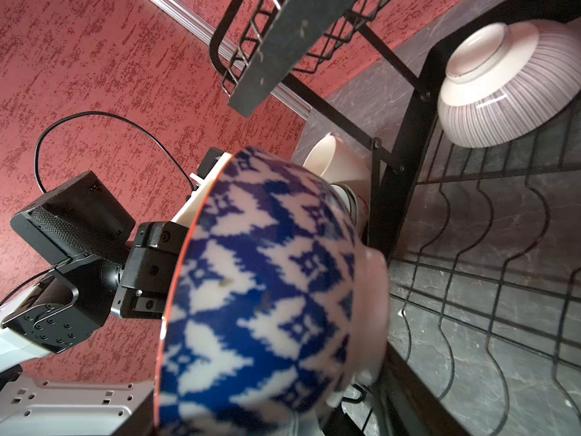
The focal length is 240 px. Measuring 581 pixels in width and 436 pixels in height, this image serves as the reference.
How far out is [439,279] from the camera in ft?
0.84

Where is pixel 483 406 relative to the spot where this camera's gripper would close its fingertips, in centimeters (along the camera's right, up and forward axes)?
(15.0, -8.5, 9.8)

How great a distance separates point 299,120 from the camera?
0.87 m

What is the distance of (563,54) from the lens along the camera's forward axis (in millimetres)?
195

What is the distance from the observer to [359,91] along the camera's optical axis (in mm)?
569

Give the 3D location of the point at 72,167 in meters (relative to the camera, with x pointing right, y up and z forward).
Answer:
(-0.532, 0.115, 0.580)

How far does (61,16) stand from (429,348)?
94.9 cm

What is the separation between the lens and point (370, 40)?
0.823ft

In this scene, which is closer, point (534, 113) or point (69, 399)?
point (534, 113)

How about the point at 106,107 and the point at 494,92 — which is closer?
the point at 494,92

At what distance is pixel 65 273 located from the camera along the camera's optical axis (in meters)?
0.21

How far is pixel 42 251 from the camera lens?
0.20 metres

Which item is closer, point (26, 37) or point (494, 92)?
point (494, 92)

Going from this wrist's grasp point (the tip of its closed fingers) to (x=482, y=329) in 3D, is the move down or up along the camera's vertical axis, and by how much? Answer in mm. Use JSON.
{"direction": "down", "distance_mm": 38}

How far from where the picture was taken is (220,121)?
2.430ft

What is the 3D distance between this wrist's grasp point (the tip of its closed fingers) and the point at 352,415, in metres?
0.25

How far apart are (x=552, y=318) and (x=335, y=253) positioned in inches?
8.39

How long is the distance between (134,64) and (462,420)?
0.88 metres

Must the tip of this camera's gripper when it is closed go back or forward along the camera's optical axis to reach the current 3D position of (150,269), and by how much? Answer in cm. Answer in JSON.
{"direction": "forward", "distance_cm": 8.3}

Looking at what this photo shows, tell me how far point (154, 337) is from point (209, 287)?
0.76 m

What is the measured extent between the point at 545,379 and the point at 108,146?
824mm

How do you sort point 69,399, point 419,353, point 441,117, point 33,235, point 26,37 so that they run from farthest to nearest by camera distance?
point 26,37 → point 69,399 → point 441,117 → point 419,353 → point 33,235

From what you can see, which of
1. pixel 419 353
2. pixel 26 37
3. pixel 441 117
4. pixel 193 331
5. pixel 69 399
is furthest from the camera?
pixel 26 37

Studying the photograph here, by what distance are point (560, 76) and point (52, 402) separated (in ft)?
2.10

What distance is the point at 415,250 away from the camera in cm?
29.0

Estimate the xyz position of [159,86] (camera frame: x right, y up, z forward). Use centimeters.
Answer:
(-36.6, 34.4, 66.3)

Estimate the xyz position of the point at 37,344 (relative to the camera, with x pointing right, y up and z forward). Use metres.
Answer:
(-0.238, -0.111, 0.226)
